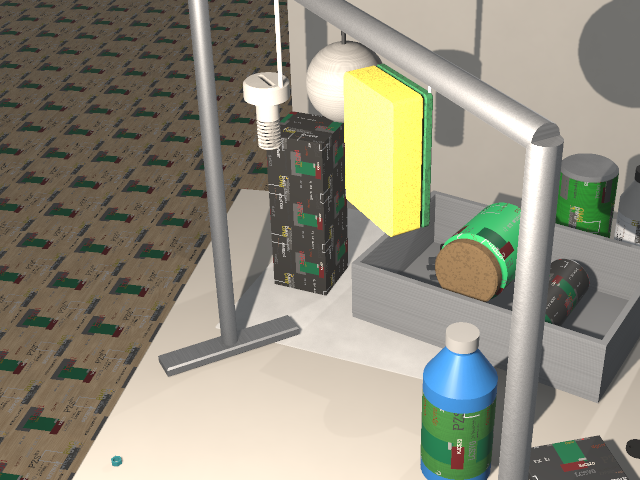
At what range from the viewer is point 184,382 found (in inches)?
43.86

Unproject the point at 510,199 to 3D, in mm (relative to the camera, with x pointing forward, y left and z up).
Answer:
(1803, -336, 71)

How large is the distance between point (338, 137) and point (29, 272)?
2.009 metres

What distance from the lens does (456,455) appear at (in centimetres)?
94.1

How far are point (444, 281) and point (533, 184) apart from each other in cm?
63.2

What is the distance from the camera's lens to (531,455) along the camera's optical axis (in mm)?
964

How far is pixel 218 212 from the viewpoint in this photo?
105.6 cm

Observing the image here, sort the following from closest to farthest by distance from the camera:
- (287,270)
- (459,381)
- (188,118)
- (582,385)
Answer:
(459,381) → (582,385) → (287,270) → (188,118)

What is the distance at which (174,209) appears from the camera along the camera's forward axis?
10.733ft

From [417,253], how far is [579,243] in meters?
0.204

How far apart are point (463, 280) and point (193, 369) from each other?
0.316 meters

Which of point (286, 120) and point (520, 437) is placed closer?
point (520, 437)

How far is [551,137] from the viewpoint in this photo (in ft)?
1.709

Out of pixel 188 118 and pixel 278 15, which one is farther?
pixel 188 118

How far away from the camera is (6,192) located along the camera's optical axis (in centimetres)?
340.1

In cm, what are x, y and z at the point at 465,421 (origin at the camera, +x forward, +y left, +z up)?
(91.9, -13.1, -16.3)

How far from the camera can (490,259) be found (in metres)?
1.109
